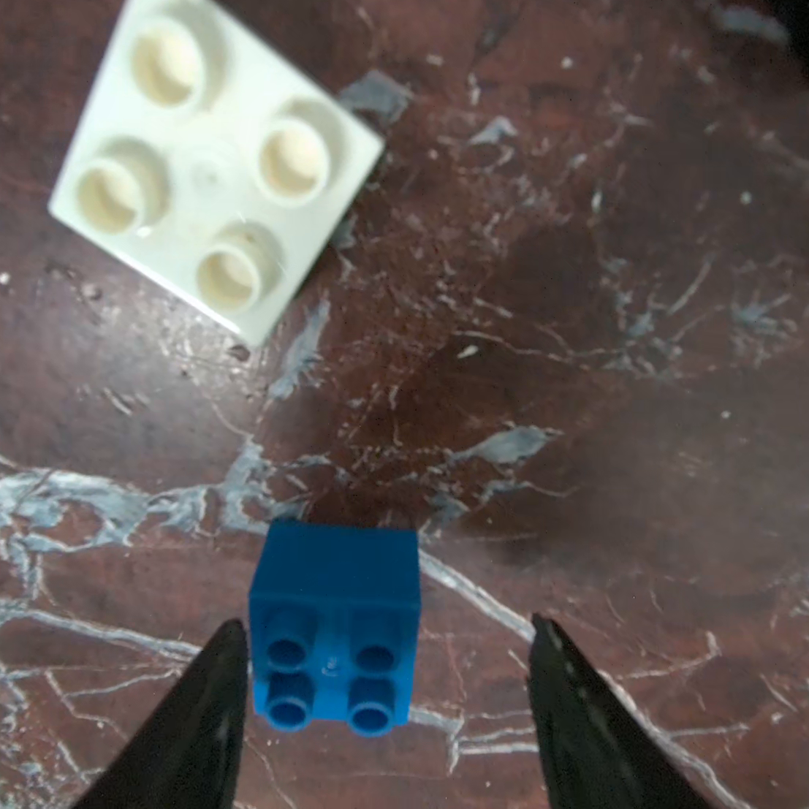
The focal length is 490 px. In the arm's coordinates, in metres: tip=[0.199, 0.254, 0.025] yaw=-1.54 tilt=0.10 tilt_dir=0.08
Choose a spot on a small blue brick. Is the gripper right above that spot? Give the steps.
Small blue brick: at (334, 631)
Going straight down, the gripper lands at: (390, 642)
Gap right in the image ≈ -0.010 m
Gap up in the image ≈ 0.004 m
Image right, in the arm's axes = (cos(yaw), sin(yaw)) = (cos(-1.54), sin(-1.54)) = (0.031, -1.000)
Image up, in the arm's axes = (-sin(yaw), cos(yaw)) = (1.000, 0.031)
Move = gap right × image right + gap up × image up = -0.010 × (0.031, -1.000) + 0.004 × (1.000, 0.031) = (0.004, 0.010) m
New position = tip + move = (0.199, 0.254) + (0.004, 0.010) = (0.203, 0.264) m
Length of the move = √(0.004² + 0.010²) = 0.011 m
Lined up (within 0.02 m)? 0.011 < 0.02, so yes
